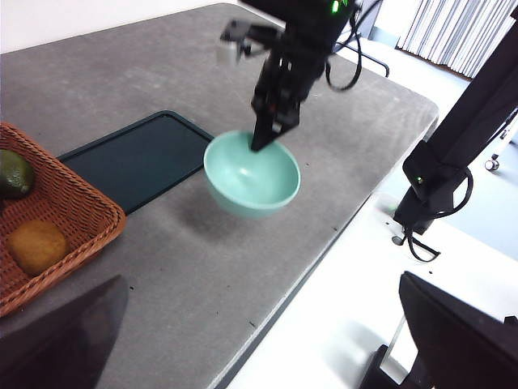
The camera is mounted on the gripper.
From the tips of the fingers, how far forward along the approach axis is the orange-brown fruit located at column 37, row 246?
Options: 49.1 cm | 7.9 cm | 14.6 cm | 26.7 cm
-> 26.7 cm
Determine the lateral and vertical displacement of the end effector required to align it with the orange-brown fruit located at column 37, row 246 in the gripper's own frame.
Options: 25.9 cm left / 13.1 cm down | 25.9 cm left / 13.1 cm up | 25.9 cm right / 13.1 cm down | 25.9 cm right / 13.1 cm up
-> 25.9 cm left / 13.1 cm down
